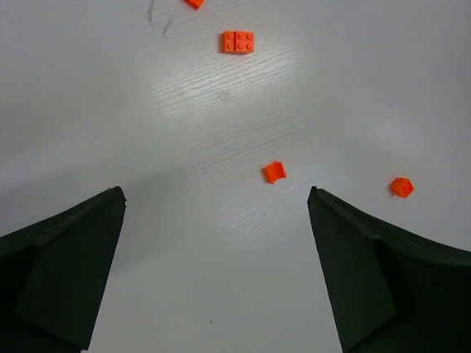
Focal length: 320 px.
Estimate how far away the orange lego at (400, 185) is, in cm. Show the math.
Real span ~ 2.3 cm
Edge pixels: (394, 179), (409, 194)
Span in the image = sqrt((409 - 394)**2 + (194 - 179)**2) = 21 px
Depth = focal length * real span / span in the image = 320 * 2.3 / 21 = 35.0 cm
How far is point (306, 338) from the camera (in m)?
0.34
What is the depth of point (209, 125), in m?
0.27
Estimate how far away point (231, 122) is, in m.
0.28
